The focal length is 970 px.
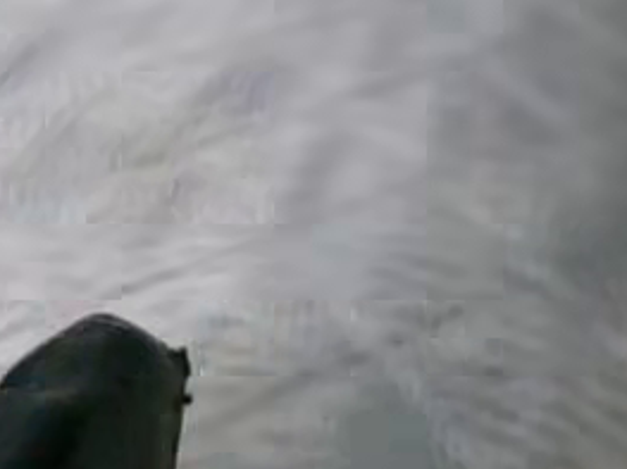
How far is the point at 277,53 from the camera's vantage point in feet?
2.19

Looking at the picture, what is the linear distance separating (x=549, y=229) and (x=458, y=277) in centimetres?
6.2

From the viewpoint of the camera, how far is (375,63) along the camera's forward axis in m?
0.65

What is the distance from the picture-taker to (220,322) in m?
0.46

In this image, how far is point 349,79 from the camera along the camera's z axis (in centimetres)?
63.5

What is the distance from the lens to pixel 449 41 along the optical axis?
0.67m

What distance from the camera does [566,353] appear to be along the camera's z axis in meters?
0.43

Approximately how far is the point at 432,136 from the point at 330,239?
0.11 meters

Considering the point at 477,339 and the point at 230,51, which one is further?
the point at 230,51

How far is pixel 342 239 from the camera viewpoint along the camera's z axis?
1.646 ft

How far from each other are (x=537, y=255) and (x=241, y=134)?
0.20 meters

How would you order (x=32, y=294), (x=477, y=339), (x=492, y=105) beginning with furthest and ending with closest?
1. (x=492, y=105)
2. (x=32, y=294)
3. (x=477, y=339)

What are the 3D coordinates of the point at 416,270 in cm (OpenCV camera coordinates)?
(5.1, 1.8, 47.7)

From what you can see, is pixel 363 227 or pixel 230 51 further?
pixel 230 51

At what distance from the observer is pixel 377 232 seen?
504mm

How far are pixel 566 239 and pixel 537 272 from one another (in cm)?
3.2

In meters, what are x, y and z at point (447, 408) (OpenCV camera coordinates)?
(0.057, 0.074, 0.405)

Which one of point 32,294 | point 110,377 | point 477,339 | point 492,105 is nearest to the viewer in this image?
point 110,377

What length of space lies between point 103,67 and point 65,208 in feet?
0.51

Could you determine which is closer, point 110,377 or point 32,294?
point 110,377

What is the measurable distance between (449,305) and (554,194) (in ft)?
0.36

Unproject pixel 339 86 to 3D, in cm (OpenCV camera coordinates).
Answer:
(1.8, -9.2, 62.8)

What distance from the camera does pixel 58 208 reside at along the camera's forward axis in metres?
0.55
